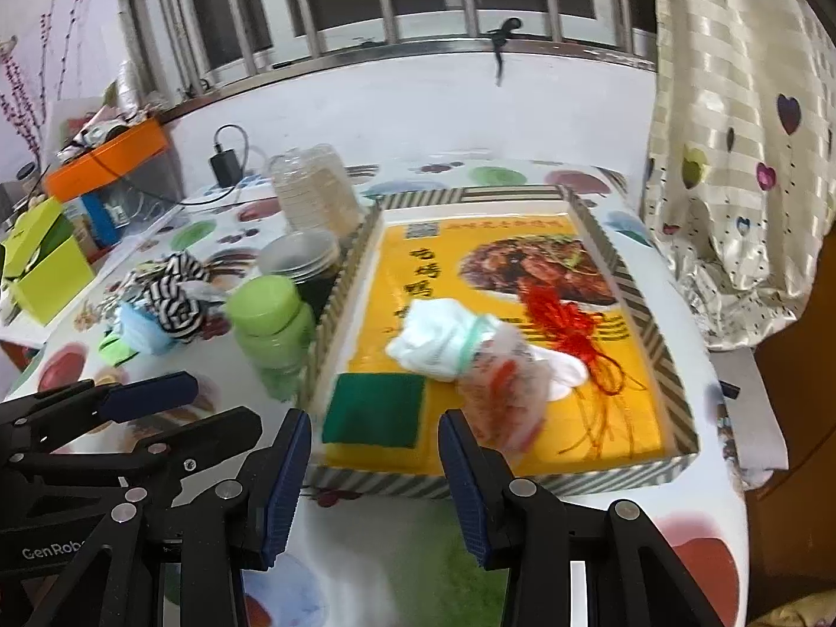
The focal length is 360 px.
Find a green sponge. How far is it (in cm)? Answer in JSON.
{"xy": [375, 411], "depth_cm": 19.5}
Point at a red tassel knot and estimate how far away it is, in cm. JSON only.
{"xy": [569, 324], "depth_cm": 23.6}
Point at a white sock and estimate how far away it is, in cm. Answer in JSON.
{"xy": [433, 339], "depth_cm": 21.7}
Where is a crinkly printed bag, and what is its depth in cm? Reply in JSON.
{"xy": [504, 398], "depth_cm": 16.2}
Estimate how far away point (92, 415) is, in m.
0.14
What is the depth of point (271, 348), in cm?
24.7
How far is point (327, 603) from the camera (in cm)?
14.4
